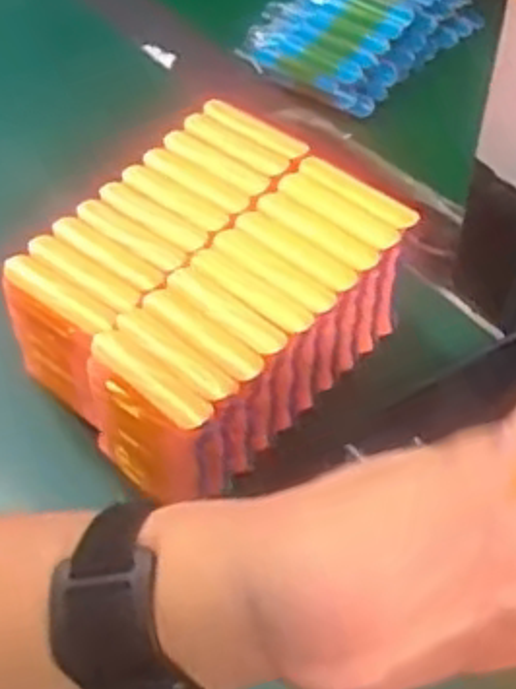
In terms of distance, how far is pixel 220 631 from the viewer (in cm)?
32.4

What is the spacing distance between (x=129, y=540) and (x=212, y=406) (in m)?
0.105

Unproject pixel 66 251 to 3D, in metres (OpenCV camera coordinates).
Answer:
(-0.088, -0.043, 0.497)

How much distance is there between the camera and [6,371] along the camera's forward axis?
33.85 inches

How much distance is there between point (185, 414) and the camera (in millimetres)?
440

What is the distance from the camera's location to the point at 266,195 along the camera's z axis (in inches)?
20.45

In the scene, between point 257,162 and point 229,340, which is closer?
point 229,340

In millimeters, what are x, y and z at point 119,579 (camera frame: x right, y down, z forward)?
(-42, 70, 336)

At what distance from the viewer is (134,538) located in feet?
1.137

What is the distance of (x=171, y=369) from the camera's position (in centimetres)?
45.1

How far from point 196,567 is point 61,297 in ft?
0.628

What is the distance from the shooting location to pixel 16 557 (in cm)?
37.0

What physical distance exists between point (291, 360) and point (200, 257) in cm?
6.3

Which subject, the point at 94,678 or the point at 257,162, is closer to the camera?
the point at 94,678

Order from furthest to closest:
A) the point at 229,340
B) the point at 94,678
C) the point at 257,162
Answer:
the point at 257,162 > the point at 229,340 > the point at 94,678

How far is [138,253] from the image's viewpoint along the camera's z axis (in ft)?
1.626

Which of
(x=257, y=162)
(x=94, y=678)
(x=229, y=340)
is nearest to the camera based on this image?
(x=94, y=678)

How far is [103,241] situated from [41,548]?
0.573ft

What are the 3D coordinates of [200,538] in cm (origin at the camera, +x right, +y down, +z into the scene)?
(-1.7, 5.7, 33.0)

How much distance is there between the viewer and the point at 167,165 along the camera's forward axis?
53.3 centimetres

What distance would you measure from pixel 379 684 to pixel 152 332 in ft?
0.609

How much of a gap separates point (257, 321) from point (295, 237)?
54 mm
